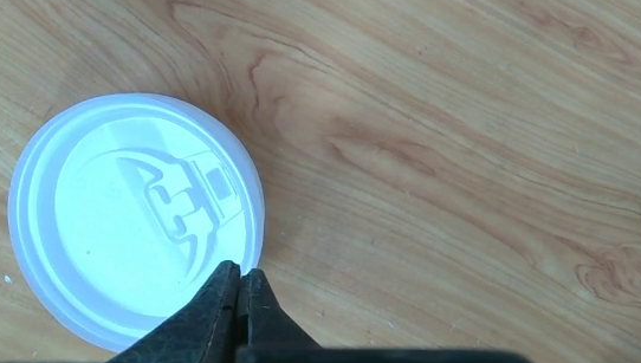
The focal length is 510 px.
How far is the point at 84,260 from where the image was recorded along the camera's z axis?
162mm

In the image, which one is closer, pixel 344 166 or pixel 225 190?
pixel 225 190

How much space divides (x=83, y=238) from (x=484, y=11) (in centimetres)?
17.8

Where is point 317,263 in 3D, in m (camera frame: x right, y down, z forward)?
(-0.002, 0.036, 0.224)

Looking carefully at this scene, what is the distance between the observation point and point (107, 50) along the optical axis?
0.200 metres

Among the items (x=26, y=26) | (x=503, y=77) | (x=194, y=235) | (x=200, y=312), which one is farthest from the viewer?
(x=503, y=77)

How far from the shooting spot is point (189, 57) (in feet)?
0.672

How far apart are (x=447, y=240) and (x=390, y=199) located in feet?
0.105

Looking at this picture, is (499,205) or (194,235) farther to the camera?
(499,205)

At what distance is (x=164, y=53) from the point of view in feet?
0.668

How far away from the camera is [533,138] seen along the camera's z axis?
22.8cm

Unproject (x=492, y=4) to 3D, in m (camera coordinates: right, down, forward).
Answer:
(0.068, -0.071, 0.218)

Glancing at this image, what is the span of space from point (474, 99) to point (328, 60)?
0.064 m

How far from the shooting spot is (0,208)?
203mm

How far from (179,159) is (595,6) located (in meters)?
0.180

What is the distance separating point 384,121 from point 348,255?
0.060 meters

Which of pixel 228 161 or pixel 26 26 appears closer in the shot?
pixel 228 161

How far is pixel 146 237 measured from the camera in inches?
6.29

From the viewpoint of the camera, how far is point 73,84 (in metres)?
0.200

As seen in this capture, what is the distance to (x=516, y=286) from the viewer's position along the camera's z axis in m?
0.236

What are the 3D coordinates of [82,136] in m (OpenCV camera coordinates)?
(-0.073, -0.014, 0.150)

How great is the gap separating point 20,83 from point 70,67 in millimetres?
22

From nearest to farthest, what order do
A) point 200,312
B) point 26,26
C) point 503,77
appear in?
point 200,312 < point 26,26 < point 503,77
